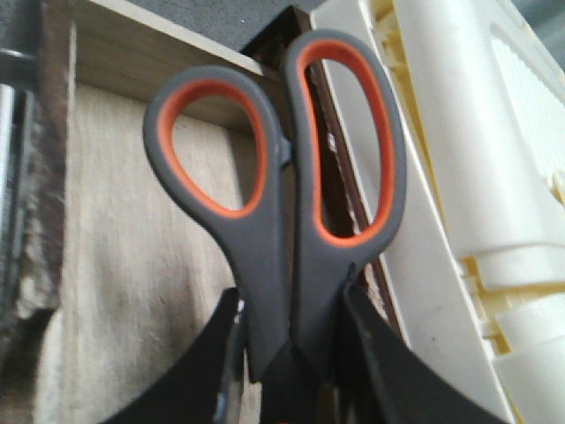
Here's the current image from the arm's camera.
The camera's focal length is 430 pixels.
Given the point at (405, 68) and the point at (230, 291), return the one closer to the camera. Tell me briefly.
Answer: The point at (230, 291), I think.
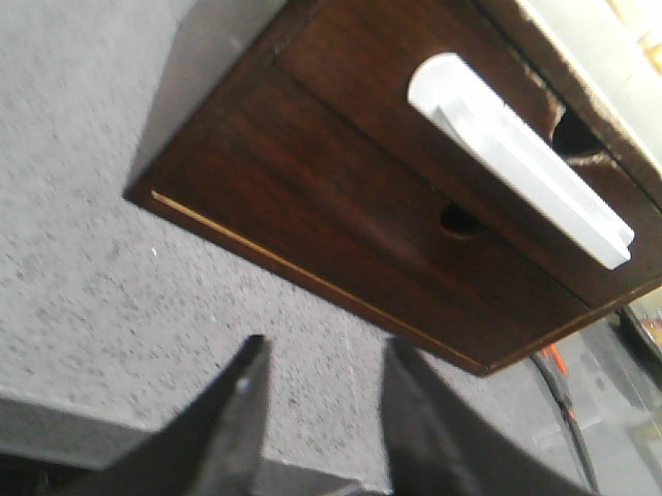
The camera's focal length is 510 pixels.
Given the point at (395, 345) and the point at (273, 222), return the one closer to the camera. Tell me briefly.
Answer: The point at (395, 345), I think.
